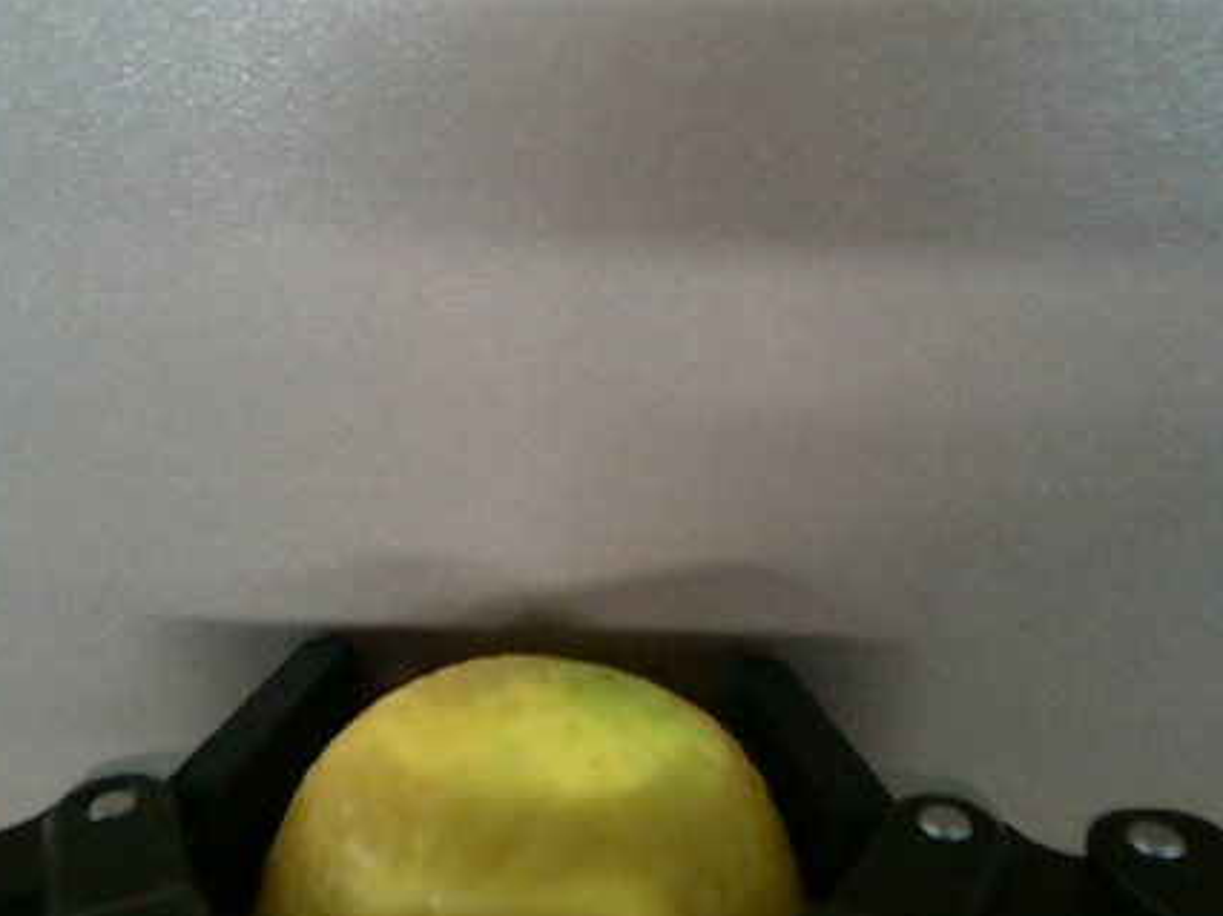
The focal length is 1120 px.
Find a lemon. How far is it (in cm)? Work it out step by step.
Position in the image: (526, 816)
Endpoints: (285, 818), (776, 818)
Apparent span = 776 - 285 = 491 px
Physical span ≈ 5.1 cm
Distance = focal length × physical span / apparent span = 1120 × 5.1 / 491 = 11.6 cm
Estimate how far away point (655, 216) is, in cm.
13.4
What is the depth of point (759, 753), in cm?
13.2
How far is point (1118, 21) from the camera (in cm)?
12.7
